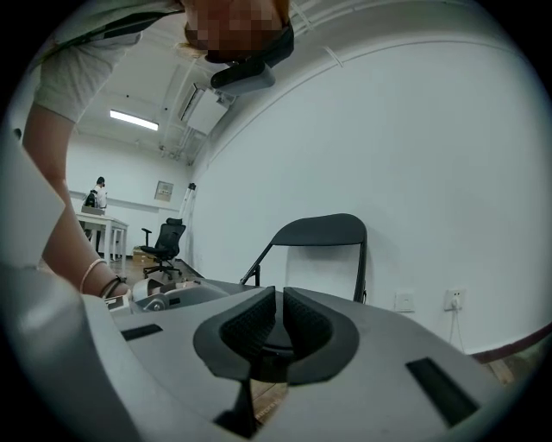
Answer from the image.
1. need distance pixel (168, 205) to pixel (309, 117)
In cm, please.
426.6
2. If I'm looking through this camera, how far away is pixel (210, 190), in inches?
79.6
